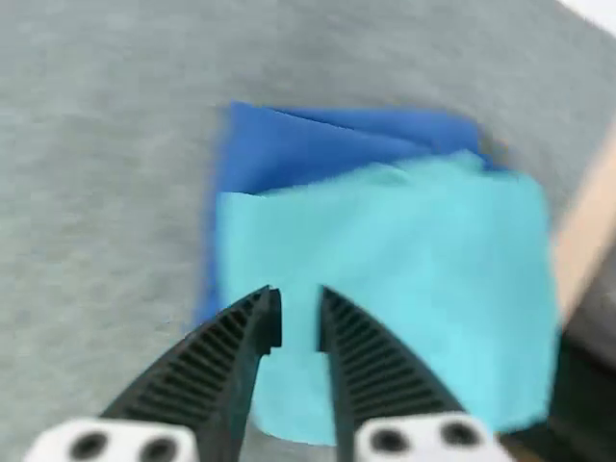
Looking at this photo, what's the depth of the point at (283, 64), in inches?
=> 10.9 in
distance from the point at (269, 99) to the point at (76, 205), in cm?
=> 13.8 cm
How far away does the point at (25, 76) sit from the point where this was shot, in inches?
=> 10.9 in
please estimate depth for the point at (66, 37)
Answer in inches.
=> 10.9 in
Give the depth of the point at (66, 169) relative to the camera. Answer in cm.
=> 27.6 cm
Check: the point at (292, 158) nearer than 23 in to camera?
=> Yes
